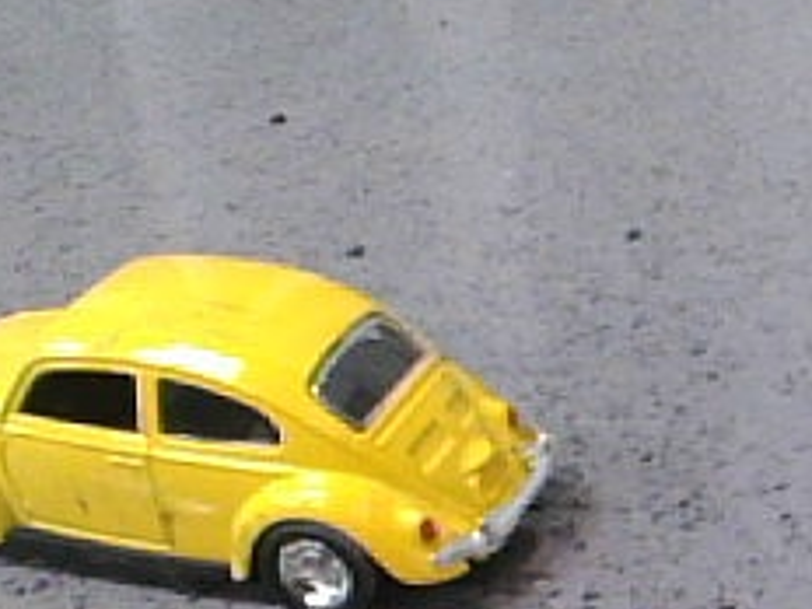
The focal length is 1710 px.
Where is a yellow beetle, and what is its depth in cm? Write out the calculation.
Position in the image: (225, 411)
Edges: (179, 554), (230, 261)
Apparent size = √((230 − 179)² + (554 − 261)²) = 297 px
Actual size ≈ 4.6 cm
Distance from the camera = focal length × actual size ÷ apparent size = 1710 × 4.6 ÷ 297 = 26.5 cm
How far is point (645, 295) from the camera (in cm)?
34.6
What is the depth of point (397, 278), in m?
0.357
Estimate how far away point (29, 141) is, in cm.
43.2
